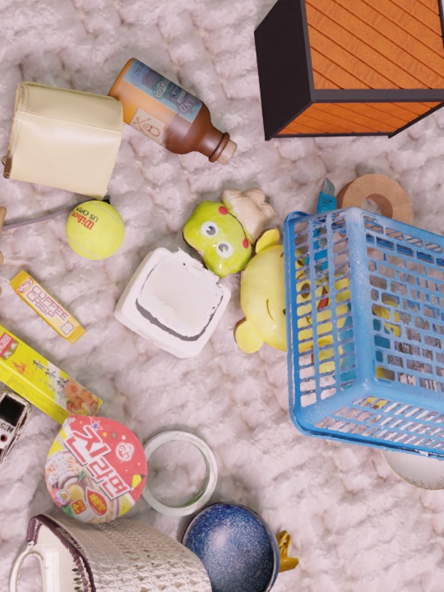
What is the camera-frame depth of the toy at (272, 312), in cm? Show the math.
Edges: (254, 247), (400, 335)
Real span across the view ~ 19.8 cm
Span in pixels = sqrt((400 - 254)**2 + (335 - 247)**2) = 170 px
Focal length ~ 750 px
Distance = focal length * real span / span in pixels = 750 * 19.8 / 170 = 87.4 cm
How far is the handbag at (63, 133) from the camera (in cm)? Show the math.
Edges: (10, 129), (118, 151)
Real span across the view ~ 11.9 cm
Span in pixels = sqrt((118 - 10)**2 + (151 - 129)**2) = 110 px
Distance = focal length * real span / span in pixels = 750 * 11.9 / 110 = 81.1 cm
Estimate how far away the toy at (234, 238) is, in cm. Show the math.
Edges: (193, 249), (264, 193)
Real span across the view ~ 10.6 cm
Span in pixels = sqrt((264 - 193)**2 + (249 - 193)**2) = 90 px
Distance = focal length * real span / span in pixels = 750 * 10.6 / 90 = 88.3 cm
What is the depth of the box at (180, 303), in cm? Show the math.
Edges: (133, 275), (216, 327)
Real span across the view ~ 11.0 cm
Span in pixels = sqrt((216 - 133)**2 + (327 - 275)**2) = 98 px
Distance = focal length * real span / span in pixels = 750 * 11.0 / 98 = 84.2 cm
